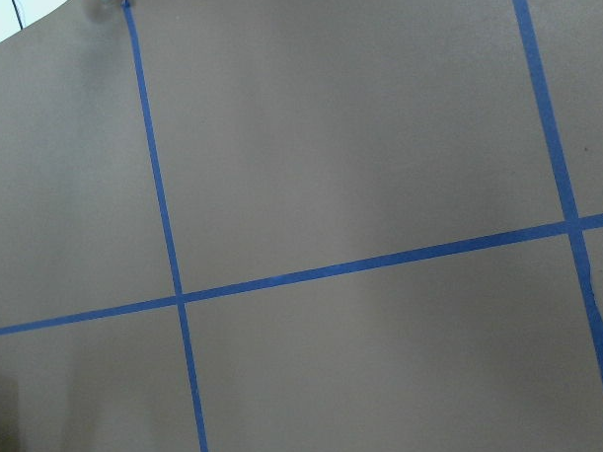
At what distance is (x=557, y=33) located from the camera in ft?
1.195

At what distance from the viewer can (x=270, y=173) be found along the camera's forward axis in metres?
0.469

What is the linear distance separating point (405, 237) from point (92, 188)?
392 millimetres

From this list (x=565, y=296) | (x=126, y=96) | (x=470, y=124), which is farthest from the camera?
(x=126, y=96)

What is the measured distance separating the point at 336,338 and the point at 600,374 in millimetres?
218

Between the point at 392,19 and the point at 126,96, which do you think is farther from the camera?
the point at 126,96

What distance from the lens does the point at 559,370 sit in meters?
0.364

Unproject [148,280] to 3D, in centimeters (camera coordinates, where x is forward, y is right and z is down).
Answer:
(53.3, -17.9, 6.4)

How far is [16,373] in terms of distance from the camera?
62.6 centimetres

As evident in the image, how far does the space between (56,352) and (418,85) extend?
0.548 m

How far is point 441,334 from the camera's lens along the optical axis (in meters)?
0.400

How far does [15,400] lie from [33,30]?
1.663 feet

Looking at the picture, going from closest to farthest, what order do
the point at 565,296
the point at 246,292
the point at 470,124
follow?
1. the point at 565,296
2. the point at 470,124
3. the point at 246,292

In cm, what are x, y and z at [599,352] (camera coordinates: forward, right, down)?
(35.3, 23.2, 9.9)

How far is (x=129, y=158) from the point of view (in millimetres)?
544

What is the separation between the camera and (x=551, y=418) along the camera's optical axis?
0.366m

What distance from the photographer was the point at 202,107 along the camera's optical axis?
503mm

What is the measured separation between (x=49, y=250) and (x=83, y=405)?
204mm

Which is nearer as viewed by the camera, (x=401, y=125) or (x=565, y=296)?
(x=565, y=296)

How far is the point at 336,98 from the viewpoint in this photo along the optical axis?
44.1 cm

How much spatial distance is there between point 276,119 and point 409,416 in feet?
1.022

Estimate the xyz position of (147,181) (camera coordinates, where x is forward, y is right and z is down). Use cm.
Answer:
(53.3, -18.0, -5.3)

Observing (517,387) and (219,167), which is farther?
(219,167)
